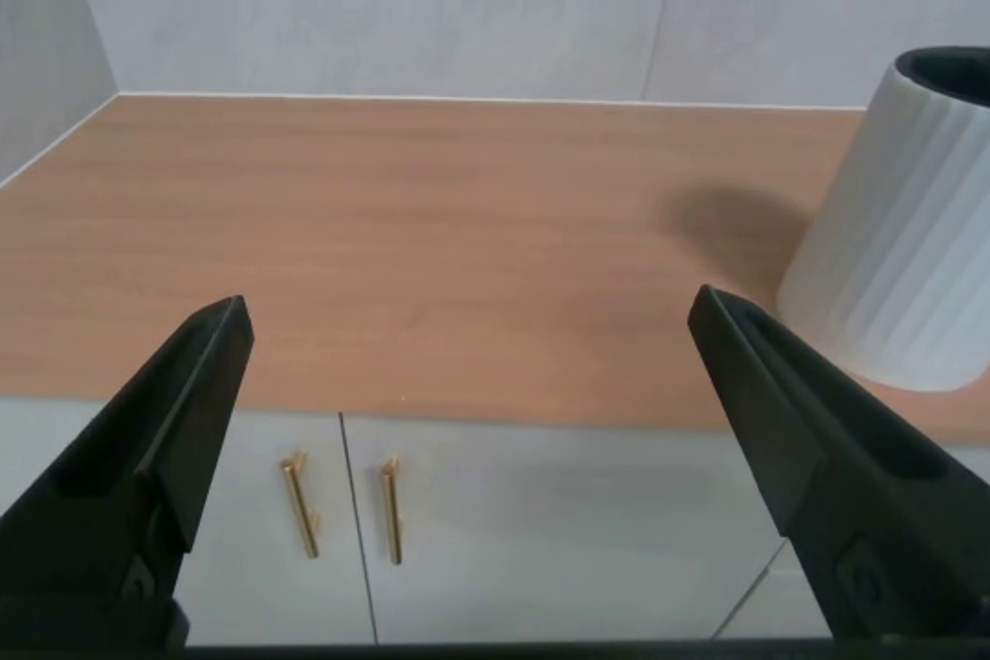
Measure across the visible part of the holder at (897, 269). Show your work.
Real span: about 22.5 cm
Edges: (897, 57), (897, 387)
Span in pixels = 387 - 57 = 330 px
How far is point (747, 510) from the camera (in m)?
0.513
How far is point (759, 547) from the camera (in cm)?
55.9
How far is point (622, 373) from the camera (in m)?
0.440
